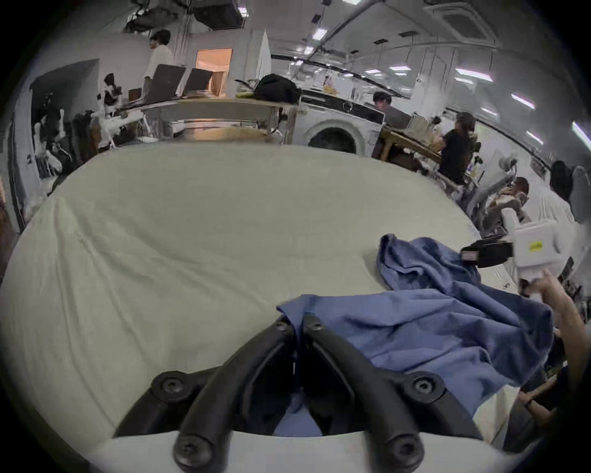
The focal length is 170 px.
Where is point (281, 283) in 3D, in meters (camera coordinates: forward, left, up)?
(0.205, 0.017, -0.055)

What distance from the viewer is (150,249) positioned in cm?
19.1

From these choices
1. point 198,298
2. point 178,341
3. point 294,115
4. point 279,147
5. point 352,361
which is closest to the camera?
point 352,361

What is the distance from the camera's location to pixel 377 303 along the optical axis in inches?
6.06

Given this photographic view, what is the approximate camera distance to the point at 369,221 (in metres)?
0.344

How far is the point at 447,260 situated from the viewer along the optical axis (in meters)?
0.230

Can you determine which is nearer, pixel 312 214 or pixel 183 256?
pixel 183 256

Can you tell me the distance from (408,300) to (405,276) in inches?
3.04

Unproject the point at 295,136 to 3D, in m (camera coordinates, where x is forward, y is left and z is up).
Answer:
(0.975, 0.003, 0.627)

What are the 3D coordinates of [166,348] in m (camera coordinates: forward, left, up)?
(0.118, 0.127, -0.109)

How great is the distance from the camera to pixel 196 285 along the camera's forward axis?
0.582ft

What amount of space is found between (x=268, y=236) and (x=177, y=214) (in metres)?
0.163

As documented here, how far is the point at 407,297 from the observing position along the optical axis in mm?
163

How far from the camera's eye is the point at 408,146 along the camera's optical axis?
1.013 metres

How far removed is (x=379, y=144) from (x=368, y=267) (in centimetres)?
127.1

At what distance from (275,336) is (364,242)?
249 mm

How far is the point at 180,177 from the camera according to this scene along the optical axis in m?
0.341

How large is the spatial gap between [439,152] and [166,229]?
1781 millimetres

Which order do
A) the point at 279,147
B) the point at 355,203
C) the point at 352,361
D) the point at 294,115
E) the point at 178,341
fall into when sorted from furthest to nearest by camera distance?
the point at 294,115 → the point at 279,147 → the point at 355,203 → the point at 178,341 → the point at 352,361

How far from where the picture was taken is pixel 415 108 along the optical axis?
387.8cm

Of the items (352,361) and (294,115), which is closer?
(352,361)

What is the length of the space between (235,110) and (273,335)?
3.216ft

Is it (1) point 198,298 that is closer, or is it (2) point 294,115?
(1) point 198,298
